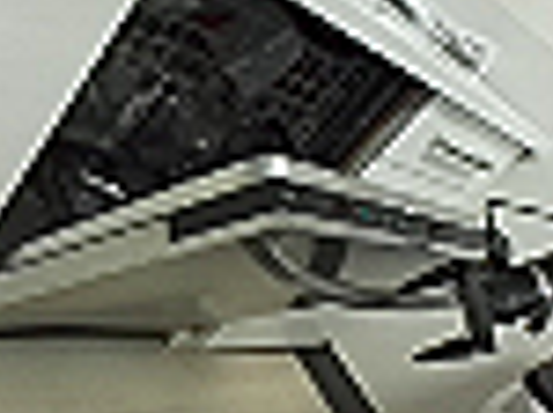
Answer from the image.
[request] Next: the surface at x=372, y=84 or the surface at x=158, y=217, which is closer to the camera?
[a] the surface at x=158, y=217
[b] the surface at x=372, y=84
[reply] [a] the surface at x=158, y=217
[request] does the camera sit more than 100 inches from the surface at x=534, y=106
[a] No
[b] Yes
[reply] [a] No
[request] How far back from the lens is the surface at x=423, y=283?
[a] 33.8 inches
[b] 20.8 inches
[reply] [a] 33.8 inches
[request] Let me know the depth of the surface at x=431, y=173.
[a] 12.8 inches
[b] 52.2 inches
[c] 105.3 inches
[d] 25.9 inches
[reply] [b] 52.2 inches
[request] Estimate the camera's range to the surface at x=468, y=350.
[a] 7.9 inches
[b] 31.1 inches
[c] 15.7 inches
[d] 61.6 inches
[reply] [b] 31.1 inches
